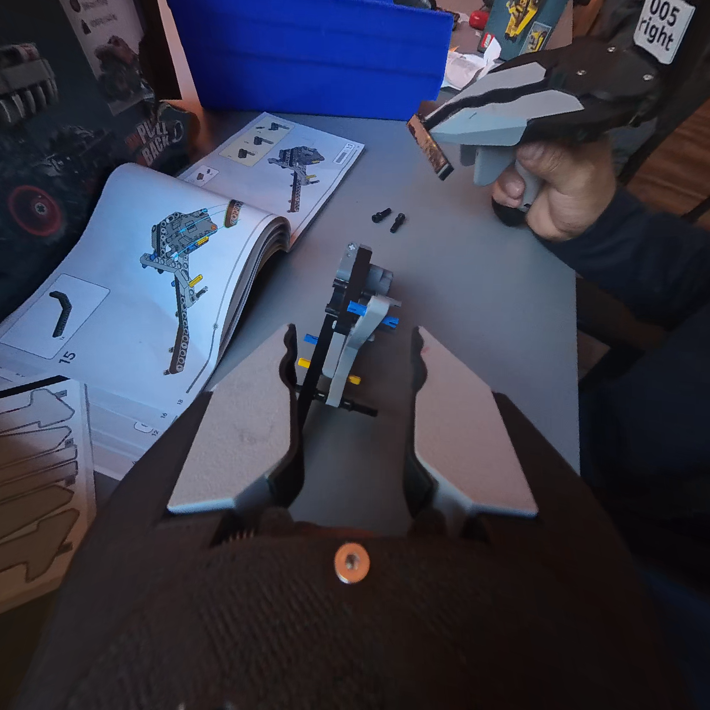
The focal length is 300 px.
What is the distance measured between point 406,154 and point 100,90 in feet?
0.948

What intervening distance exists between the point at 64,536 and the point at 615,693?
7.88 inches

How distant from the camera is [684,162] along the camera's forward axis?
2.392 meters

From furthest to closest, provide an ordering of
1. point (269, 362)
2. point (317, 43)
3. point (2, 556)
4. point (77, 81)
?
point (317, 43) > point (77, 81) > point (2, 556) > point (269, 362)

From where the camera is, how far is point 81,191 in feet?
0.657

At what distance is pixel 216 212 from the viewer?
0.653 ft

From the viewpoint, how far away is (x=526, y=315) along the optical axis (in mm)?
257

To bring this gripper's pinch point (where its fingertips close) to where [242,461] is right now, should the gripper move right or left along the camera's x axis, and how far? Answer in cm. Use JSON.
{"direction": "left", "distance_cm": 2.6}

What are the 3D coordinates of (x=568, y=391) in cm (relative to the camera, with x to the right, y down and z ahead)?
(16.1, 2.7, 22.5)

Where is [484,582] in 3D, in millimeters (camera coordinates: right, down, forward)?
(21, 36, 47)

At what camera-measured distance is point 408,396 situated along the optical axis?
0.662 ft

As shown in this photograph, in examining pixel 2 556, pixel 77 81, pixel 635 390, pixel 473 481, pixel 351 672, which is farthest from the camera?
pixel 635 390

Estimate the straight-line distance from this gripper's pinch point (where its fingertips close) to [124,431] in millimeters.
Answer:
139

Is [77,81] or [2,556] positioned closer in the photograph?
[2,556]

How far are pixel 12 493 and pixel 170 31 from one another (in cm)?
60.3

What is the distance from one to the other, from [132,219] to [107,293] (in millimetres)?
54

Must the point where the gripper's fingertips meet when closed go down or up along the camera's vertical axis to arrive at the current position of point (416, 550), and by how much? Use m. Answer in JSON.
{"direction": "down", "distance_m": 0.049}

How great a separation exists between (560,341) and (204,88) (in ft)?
1.439

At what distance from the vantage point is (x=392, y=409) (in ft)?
0.640

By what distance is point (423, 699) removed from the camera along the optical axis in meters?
0.037

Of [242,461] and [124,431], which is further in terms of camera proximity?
[124,431]

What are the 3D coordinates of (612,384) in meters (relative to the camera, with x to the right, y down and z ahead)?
(0.225, 0.025, 0.260)

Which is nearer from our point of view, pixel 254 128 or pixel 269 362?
pixel 269 362

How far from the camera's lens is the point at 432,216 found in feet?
0.996

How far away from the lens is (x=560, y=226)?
27.7 cm

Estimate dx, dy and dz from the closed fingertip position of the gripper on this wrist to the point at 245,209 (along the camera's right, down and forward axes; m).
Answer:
(-0.074, -0.084, 0.051)

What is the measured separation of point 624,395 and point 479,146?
0.222 m
